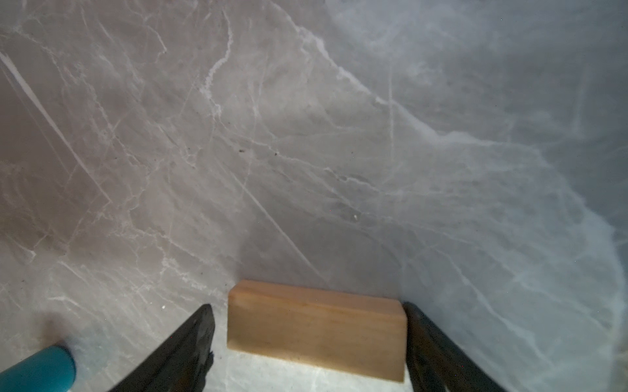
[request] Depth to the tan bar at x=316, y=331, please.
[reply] 90 mm
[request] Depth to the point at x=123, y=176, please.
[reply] 126 mm
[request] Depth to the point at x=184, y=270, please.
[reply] 119 mm
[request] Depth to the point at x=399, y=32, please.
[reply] 96 mm
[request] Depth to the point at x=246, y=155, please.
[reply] 111 mm
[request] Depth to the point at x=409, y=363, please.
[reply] 86 mm
